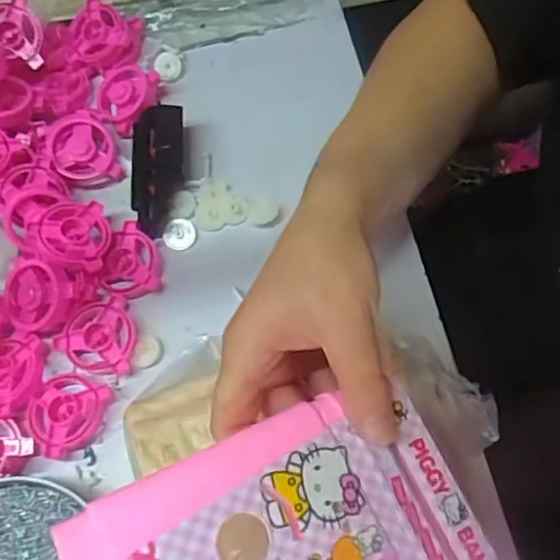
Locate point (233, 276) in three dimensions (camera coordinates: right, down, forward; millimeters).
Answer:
(-33, -3, 429)

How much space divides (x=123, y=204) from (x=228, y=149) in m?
0.09

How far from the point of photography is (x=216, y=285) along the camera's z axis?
1.405 feet

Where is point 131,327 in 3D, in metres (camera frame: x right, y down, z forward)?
(-0.102, 0.032, 0.409)

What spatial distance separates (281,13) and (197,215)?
0.658 feet

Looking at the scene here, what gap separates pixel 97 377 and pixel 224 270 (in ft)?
0.38

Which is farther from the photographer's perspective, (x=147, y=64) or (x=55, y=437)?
(x=147, y=64)

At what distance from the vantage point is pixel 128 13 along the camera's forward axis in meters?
0.50

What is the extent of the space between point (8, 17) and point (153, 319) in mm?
264

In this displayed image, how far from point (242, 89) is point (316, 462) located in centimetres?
34.0

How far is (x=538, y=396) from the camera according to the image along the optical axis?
0.51 m

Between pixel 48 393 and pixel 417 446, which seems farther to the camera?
pixel 48 393

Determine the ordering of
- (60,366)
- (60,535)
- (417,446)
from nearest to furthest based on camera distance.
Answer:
(60,535) < (417,446) < (60,366)

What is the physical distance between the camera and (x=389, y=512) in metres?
0.26

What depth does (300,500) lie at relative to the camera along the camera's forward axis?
24.7 centimetres

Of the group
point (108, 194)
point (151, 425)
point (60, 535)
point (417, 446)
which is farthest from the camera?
point (108, 194)

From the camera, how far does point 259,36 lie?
0.50 m

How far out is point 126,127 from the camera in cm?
46.1

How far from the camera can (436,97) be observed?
0.36 meters

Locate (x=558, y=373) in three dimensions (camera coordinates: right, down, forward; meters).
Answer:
(0.234, 0.079, 0.501)

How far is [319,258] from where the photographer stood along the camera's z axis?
284mm

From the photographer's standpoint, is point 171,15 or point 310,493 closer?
point 310,493

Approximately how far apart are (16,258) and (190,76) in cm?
20.3
